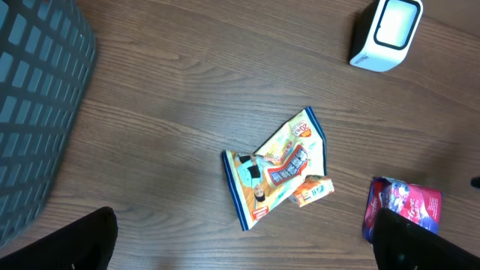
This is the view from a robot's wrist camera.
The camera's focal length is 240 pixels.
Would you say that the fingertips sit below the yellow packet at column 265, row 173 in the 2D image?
yes

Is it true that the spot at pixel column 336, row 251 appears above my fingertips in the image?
no

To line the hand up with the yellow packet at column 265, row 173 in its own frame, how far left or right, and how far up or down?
0.042 meters to the right / 0.171 meters down

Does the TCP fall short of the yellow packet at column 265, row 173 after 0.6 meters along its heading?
no

